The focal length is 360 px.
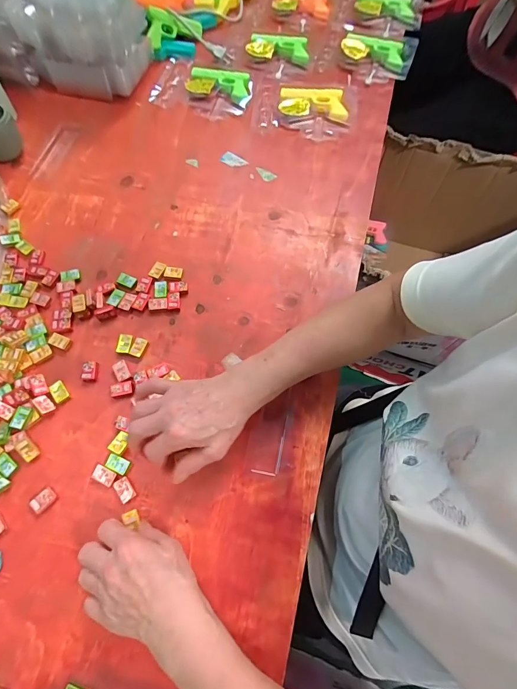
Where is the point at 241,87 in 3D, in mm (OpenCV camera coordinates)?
(-31, -450, 672)

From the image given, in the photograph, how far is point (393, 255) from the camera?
1.065 metres

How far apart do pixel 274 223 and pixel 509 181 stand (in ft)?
2.033

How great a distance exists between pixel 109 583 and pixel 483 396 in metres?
0.344

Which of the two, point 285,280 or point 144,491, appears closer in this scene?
point 144,491

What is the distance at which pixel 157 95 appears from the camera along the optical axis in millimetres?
652

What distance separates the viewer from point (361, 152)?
625mm

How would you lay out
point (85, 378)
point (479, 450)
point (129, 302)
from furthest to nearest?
point (129, 302)
point (85, 378)
point (479, 450)

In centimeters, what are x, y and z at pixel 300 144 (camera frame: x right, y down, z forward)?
(7.0, -32.9, 62.8)

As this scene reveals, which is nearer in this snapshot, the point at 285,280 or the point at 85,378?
the point at 85,378

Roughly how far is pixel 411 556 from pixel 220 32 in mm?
925

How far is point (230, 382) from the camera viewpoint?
14.46 inches

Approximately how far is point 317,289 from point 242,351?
0.140 metres

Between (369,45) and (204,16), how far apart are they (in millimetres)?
327

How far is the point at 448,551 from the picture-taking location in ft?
0.810

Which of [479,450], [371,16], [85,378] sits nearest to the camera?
[479,450]

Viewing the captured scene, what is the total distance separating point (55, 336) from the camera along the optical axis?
460 millimetres

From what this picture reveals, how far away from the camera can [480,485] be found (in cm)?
25.5

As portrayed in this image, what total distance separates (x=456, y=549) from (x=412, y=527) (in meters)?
0.048

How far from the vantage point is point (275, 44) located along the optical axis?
0.718 metres

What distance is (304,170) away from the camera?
0.606m

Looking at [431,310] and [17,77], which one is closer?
[431,310]

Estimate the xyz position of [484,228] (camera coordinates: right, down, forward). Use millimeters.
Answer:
(570, -287, 944)
